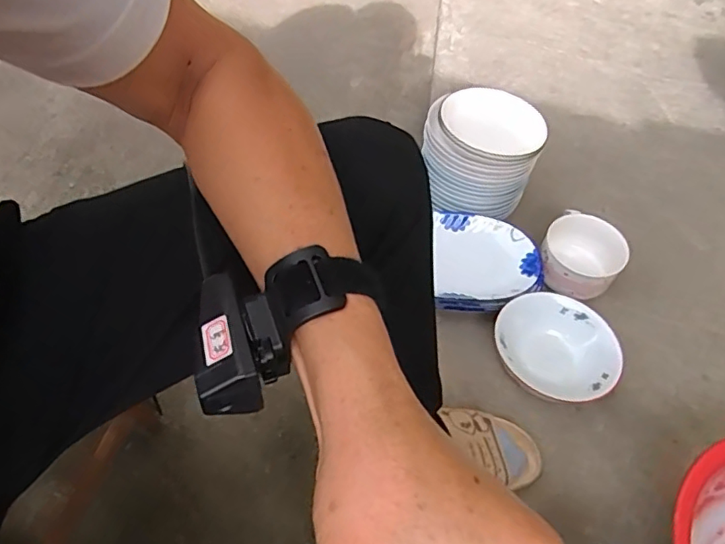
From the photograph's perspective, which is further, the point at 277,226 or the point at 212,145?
the point at 212,145

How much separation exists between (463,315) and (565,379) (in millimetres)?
175

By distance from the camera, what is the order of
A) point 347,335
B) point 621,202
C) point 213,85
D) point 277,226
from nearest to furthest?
1. point 347,335
2. point 277,226
3. point 213,85
4. point 621,202

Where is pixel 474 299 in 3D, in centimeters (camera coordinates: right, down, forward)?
(17.5, 4.3, 86.2)

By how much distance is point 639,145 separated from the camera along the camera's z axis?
1243mm

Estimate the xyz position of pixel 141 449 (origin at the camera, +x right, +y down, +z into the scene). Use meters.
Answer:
(-0.340, 0.271, 0.813)

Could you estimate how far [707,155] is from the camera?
122.0cm

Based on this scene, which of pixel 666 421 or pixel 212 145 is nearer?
pixel 212 145

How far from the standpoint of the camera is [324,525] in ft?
0.67

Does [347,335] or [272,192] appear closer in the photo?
[347,335]

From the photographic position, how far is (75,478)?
30.59 inches

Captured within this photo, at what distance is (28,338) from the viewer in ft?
1.49

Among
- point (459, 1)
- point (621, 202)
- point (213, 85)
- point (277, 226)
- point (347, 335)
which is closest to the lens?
point (347, 335)

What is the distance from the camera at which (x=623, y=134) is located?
4.163 ft

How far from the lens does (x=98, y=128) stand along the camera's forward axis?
125.6 centimetres

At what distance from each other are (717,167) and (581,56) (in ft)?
1.56

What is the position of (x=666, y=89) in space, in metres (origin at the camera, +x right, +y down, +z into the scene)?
(0.760, -0.462, 1.392)

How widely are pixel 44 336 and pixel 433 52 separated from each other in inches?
51.82

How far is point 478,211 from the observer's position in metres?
0.97

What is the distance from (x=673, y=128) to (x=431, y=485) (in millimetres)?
1357

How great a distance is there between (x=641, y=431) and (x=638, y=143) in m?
0.71

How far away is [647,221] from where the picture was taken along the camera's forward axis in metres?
1.07

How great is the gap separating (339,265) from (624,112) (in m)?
1.29
